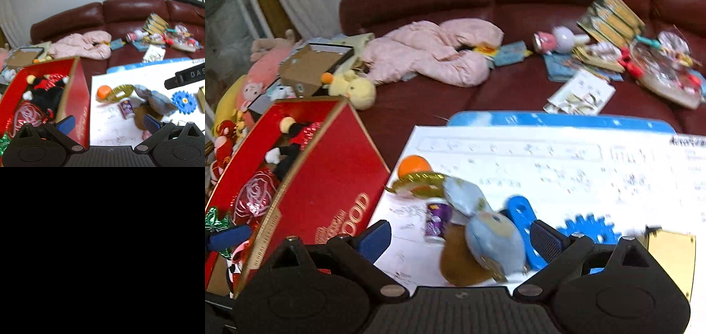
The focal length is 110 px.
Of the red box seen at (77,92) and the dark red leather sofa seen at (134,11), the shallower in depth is the red box.
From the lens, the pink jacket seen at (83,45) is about 90.0 cm away.
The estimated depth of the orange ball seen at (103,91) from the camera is 44.3 cm.
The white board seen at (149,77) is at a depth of 51.3 cm.
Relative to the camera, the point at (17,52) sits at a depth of 81.7 cm.
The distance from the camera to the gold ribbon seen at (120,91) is 35.4 cm.
